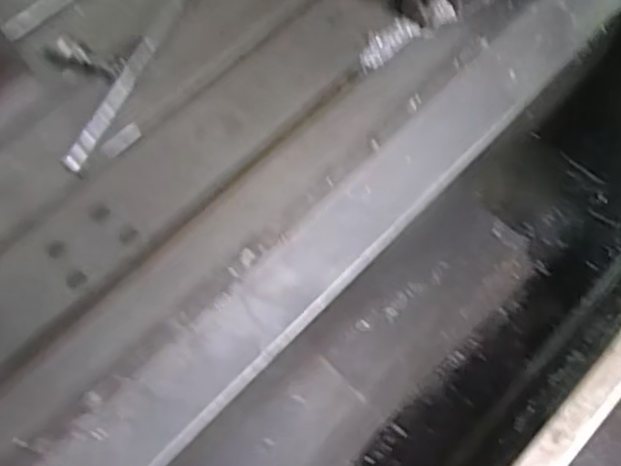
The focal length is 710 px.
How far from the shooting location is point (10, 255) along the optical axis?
707mm

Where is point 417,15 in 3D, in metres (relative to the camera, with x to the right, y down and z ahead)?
(0.116, -0.238, 0.759)

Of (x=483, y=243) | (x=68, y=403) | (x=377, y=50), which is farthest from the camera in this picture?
(x=483, y=243)

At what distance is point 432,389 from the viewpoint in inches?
36.88

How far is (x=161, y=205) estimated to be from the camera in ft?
2.282

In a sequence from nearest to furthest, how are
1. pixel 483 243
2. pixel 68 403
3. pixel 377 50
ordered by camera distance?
pixel 68 403 → pixel 377 50 → pixel 483 243

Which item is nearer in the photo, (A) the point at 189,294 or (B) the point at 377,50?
(A) the point at 189,294

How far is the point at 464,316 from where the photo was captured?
969 millimetres

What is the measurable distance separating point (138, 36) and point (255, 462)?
0.496m

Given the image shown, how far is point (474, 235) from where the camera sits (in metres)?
1.006

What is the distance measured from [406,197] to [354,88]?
5.45 inches

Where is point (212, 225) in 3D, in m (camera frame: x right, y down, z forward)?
(-0.096, -0.009, 0.703)

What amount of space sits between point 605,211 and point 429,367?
17.32 inches

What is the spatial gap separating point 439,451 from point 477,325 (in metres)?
0.171

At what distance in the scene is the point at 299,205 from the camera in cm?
74.7

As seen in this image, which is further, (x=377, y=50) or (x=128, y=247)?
(x=377, y=50)

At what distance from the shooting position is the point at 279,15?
2.642 ft

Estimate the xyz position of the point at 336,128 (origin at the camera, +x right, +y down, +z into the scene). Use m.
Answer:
(0.027, -0.112, 0.747)

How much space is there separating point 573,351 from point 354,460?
1.152 feet

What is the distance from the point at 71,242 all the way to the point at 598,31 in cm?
66.7

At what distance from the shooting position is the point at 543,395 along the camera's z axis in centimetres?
101.3

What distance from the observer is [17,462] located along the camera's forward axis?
665mm

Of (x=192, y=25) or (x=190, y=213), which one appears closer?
(x=190, y=213)
